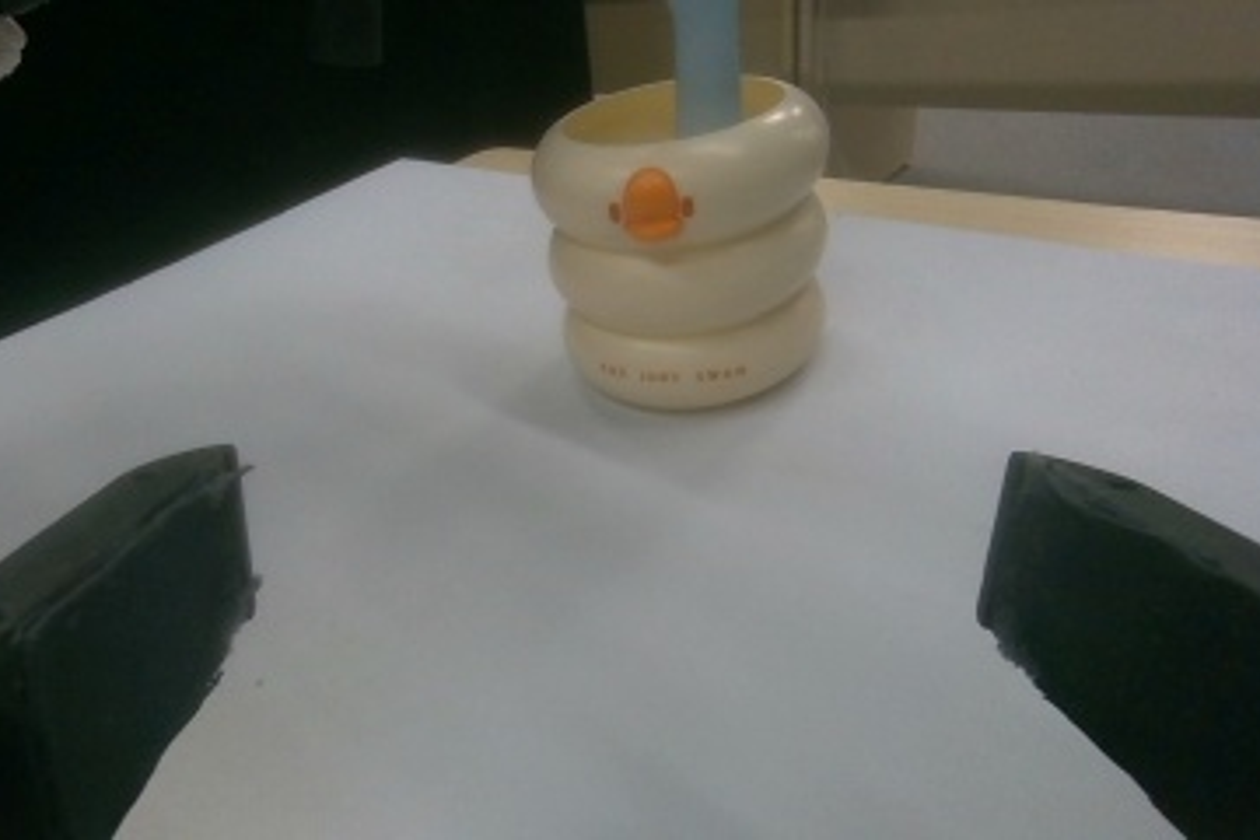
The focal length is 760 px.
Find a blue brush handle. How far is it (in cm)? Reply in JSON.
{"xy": [698, 61], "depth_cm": 24.4}
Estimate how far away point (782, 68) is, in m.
1.49
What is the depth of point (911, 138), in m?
1.92
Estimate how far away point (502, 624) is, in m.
0.22
